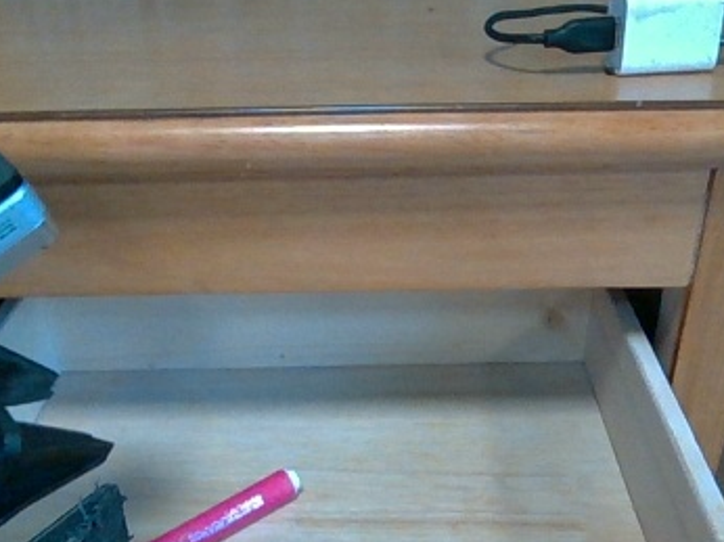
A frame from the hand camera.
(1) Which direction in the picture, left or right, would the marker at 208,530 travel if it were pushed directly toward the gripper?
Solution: right
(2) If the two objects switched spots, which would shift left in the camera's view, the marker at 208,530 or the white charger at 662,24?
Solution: the white charger
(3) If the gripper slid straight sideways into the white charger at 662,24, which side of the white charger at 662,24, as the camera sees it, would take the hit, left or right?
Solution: left
